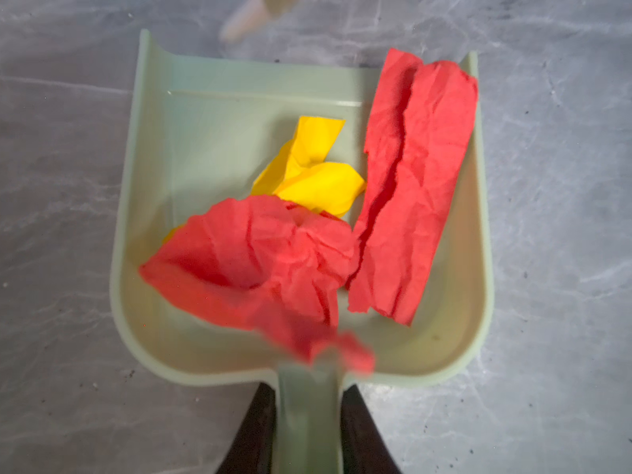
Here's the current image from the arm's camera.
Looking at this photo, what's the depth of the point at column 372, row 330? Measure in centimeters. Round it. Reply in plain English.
Looking through the camera, the point at column 372, row 330 is about 10 centimeters away.

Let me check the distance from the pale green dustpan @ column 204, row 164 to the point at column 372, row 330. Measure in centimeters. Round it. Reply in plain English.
The 3D distance between the pale green dustpan @ column 204, row 164 and the point at column 372, row 330 comes to 9 centimeters.

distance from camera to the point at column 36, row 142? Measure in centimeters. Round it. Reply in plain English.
In this image, the depth of the point at column 36, row 142 is roughly 10 centimeters.

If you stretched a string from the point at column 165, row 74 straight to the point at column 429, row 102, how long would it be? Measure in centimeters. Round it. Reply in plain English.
The real-world distance between the point at column 165, row 74 and the point at column 429, row 102 is approximately 10 centimeters.

